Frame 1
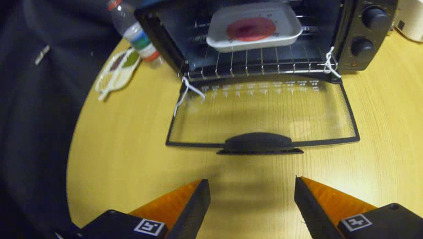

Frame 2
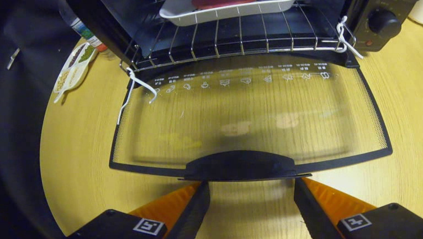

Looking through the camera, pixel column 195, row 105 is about 19.2cm away.
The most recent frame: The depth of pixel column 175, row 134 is 19.0cm.
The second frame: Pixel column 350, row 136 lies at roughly 13.6cm from the camera.
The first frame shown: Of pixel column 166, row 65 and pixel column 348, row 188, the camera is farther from pixel column 166, row 65.
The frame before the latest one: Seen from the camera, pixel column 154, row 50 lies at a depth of 35.5cm.
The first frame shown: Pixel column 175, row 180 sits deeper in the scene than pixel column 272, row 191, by 5.8cm.
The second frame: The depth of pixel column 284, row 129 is 15.8cm.
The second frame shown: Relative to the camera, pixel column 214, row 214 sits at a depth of 15.6cm.
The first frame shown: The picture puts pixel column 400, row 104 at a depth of 16.9cm.
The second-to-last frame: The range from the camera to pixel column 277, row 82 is 27.1cm.
